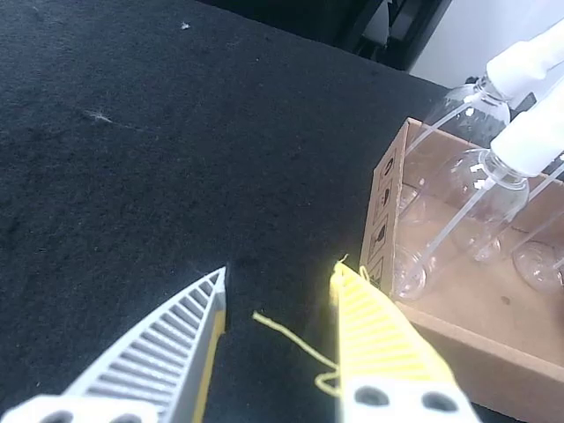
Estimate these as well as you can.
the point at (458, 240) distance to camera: 208mm
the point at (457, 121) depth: 223mm
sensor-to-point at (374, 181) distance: 288mm
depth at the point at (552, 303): 262mm
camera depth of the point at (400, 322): 99mm
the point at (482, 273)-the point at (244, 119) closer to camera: the point at (482, 273)
